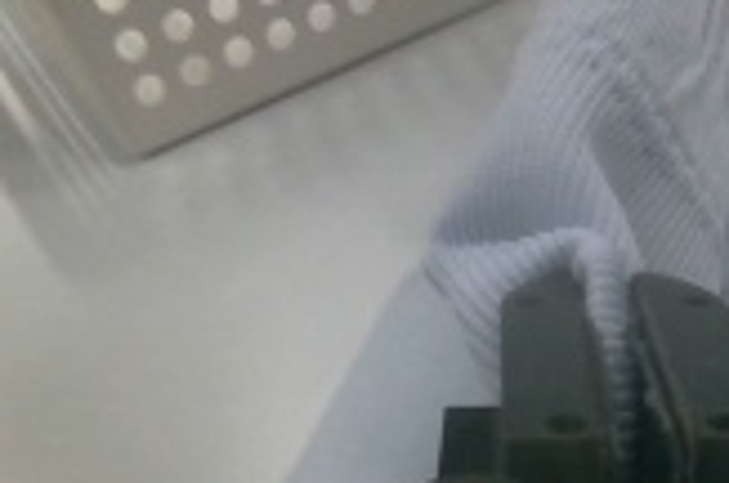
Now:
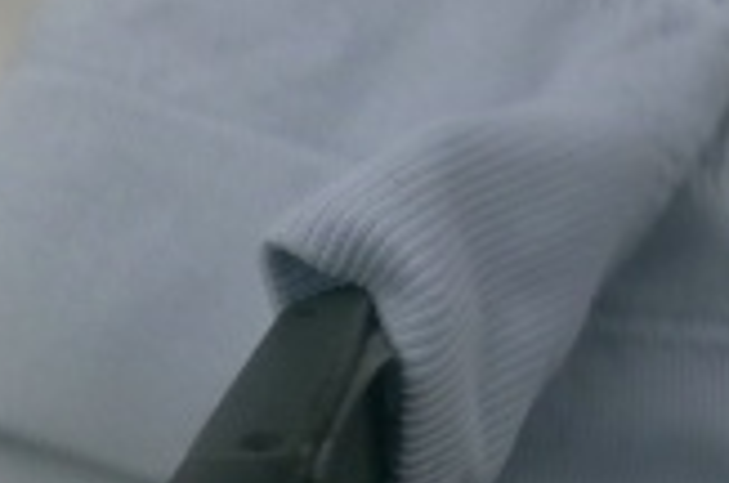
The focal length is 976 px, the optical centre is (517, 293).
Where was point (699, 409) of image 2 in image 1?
out of view
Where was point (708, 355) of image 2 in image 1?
out of view
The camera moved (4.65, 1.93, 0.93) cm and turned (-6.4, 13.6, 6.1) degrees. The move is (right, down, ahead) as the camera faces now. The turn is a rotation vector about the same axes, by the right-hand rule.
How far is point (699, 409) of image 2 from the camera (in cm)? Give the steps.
Same point in image 1: out of view, so can't triangulate
Estimated depth ≈ 15.0 cm
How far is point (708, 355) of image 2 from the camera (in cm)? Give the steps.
Same point in image 1: out of view, so can't triangulate
Estimated depth ≈ 15.4 cm
